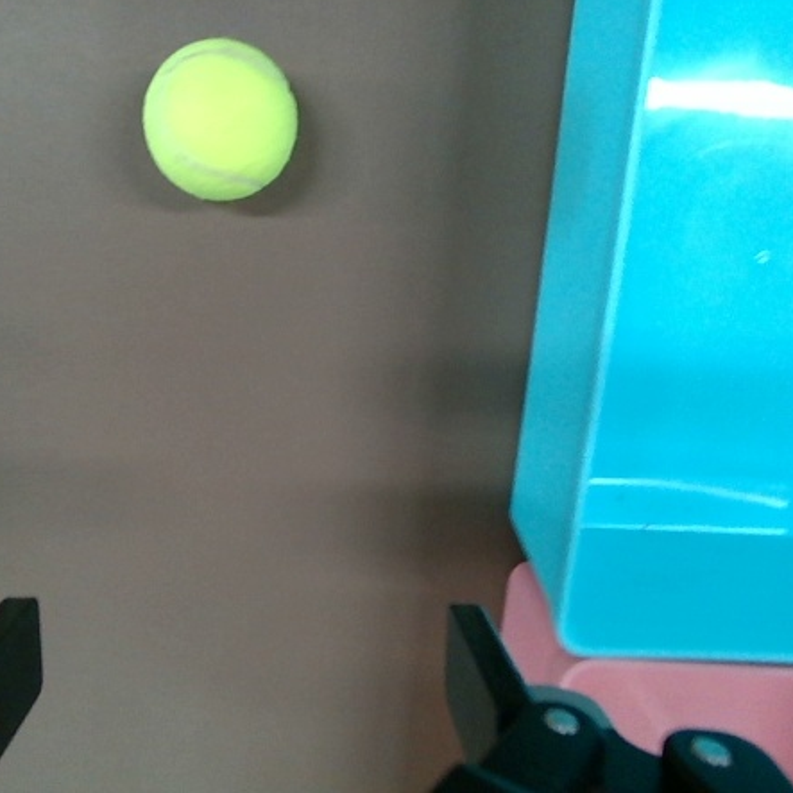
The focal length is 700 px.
1. need to line up on the ball at (x=222, y=120), how much each way
Tell me briefly.
0.7 in to the left and 5.8 in up should do it.
